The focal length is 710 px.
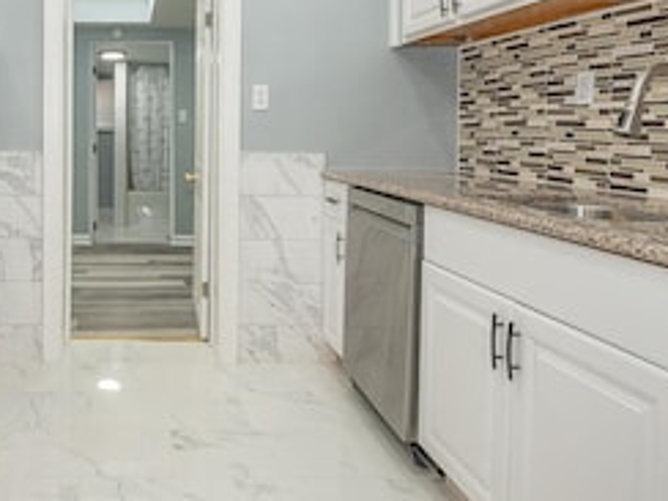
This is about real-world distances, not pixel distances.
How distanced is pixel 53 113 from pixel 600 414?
2396 mm

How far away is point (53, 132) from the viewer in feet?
9.93

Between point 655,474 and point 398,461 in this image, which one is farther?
point 398,461

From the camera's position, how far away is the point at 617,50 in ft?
8.24

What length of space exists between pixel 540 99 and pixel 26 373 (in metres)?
2.40

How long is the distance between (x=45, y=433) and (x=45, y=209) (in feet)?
3.48

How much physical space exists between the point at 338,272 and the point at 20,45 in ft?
5.74

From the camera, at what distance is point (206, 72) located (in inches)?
139

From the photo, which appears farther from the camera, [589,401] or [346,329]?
[346,329]

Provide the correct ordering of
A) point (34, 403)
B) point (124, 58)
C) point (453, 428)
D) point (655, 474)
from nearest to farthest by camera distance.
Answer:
point (655, 474)
point (453, 428)
point (34, 403)
point (124, 58)

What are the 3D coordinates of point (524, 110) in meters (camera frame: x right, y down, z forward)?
(0.69, -0.56, 3.03)

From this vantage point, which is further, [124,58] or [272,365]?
[124,58]

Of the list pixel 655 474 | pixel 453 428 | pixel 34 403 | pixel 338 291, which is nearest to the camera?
pixel 655 474

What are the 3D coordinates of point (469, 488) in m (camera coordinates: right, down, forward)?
(0.32, 0.61, 2.18)

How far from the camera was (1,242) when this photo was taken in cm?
307

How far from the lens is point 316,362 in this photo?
11.6ft

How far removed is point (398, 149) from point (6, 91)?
1.84m

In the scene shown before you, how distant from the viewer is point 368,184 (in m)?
2.77

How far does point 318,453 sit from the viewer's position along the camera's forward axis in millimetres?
2644

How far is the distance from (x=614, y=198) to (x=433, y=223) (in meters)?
0.59

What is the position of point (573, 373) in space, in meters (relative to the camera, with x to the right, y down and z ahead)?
(0.46, 0.24, 1.72)

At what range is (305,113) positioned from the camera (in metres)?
3.36

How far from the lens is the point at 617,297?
1.56 meters
